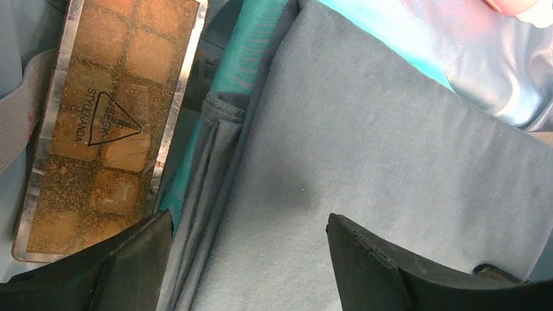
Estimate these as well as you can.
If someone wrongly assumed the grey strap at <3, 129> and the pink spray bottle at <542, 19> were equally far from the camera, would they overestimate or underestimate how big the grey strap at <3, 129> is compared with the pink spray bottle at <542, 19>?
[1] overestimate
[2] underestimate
[1]
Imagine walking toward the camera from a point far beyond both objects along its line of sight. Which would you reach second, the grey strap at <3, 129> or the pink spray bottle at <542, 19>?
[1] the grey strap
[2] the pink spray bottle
[1]
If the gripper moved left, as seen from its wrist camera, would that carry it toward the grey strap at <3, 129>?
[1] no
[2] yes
[2]
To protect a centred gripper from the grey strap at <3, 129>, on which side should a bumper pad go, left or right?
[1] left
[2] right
[1]
